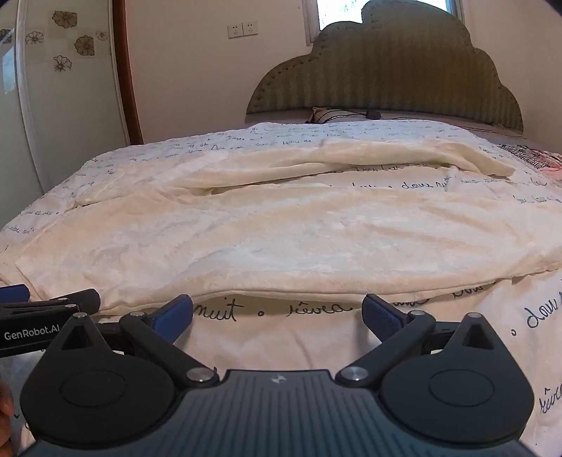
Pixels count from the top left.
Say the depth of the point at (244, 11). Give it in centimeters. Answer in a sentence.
The point at (244, 11) lies at roughly 109.1 centimeters from the camera.
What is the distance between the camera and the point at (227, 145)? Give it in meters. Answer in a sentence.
The distance between the lens and the point at (227, 145) is 0.582 meters.
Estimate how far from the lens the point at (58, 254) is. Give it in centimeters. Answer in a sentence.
The range from the camera to the point at (58, 254) is 23.3 centimeters.
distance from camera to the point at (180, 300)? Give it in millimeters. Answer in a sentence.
The point at (180, 300) lies at roughly 117 millimeters from the camera.
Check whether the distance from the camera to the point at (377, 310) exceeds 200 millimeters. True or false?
False.
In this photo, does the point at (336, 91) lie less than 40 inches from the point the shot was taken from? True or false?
False.
